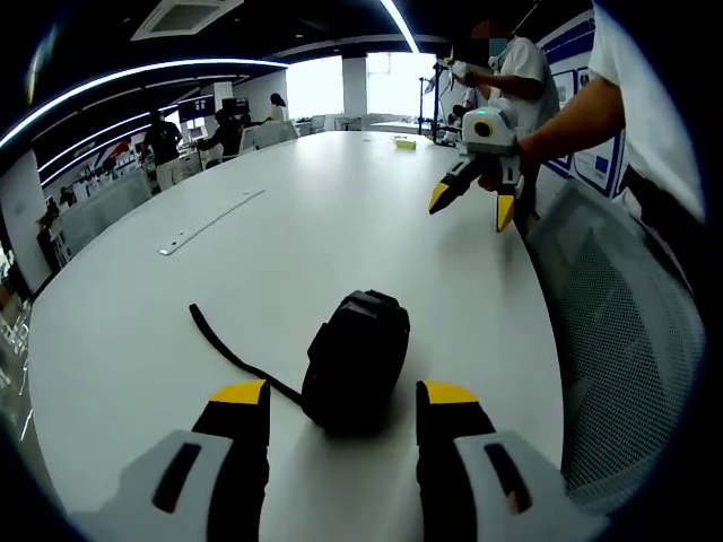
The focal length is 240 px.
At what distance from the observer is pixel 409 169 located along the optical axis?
25.98 inches

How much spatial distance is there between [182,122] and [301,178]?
332.2 cm

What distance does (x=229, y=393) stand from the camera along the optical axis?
0.09m

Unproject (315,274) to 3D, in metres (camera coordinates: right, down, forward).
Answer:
(-0.045, -0.001, 0.279)

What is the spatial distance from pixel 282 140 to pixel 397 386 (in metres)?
1.71

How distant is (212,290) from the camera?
25.8 centimetres

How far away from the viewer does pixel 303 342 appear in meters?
0.20

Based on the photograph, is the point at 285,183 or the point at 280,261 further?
the point at 285,183

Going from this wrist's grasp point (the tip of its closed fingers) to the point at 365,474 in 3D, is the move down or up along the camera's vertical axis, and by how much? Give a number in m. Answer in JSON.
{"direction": "down", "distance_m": 0.074}

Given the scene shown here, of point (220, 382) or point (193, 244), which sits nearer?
point (220, 382)

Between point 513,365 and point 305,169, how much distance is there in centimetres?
71.1

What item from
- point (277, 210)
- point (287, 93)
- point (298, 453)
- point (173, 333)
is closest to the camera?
point (298, 453)

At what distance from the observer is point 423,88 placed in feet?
7.73

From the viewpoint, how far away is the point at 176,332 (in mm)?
205

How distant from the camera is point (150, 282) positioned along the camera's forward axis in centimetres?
26.9

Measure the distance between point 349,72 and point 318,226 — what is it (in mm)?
6235

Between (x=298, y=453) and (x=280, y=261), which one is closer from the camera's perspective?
(x=298, y=453)

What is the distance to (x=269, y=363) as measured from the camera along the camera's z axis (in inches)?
7.37

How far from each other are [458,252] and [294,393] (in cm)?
27.3

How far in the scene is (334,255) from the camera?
309 millimetres

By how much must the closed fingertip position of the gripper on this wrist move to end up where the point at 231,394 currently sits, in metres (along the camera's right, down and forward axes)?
(-0.058, -0.006, -0.030)

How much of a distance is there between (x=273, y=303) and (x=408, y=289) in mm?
146

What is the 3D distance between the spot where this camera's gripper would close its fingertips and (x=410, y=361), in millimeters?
86

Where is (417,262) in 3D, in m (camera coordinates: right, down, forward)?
(0.080, -0.017, 0.294)

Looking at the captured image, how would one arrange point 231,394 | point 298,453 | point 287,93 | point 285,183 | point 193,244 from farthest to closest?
1. point 287,93
2. point 285,183
3. point 193,244
4. point 298,453
5. point 231,394

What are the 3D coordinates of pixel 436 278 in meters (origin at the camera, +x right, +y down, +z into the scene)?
(0.098, 0.003, 0.270)

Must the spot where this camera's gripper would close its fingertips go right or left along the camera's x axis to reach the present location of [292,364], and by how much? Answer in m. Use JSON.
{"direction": "left", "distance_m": 0.056}
